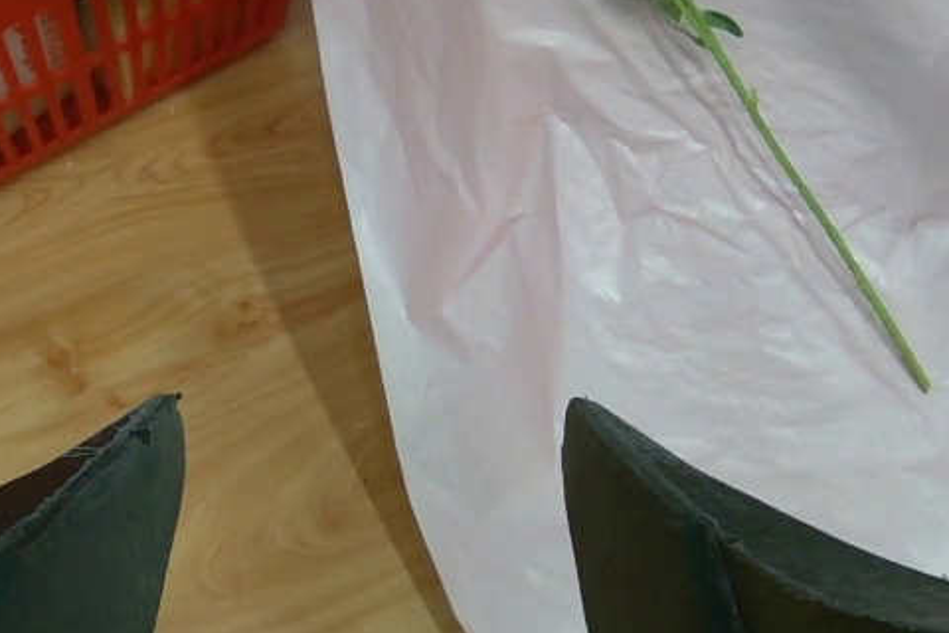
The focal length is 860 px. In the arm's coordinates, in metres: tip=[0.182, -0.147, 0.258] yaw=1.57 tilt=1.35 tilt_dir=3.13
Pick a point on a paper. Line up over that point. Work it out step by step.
Paper: at (600, 260)
Where the gripper would land: (337, 604)
Error right in the picture ≈ 0.134 m
Error up in the picture ≈ 0.175 m
Picture right, in the arm's axes = (cos(yaw), sin(yaw)) = (cos(1.57), sin(1.57)) = (0.001, 1.000)
Picture up, in the arm's axes = (-sin(yaw), cos(yaw)) = (-1.000, 0.001)
Move = error right × picture right + error up × picture up = 0.134 × (0.001, 1.000) + 0.175 × (-1.000, 0.001) = (-0.175, 0.134) m
Target = tip + move = (0.182, -0.147) + (-0.175, 0.134) = (0.007, -0.013) m
Distance to move = √((-0.175)² + 0.134²) = 0.220 m
Lined up before the move (within 0.02 m)? 0.220 ≥ 0.02, so no
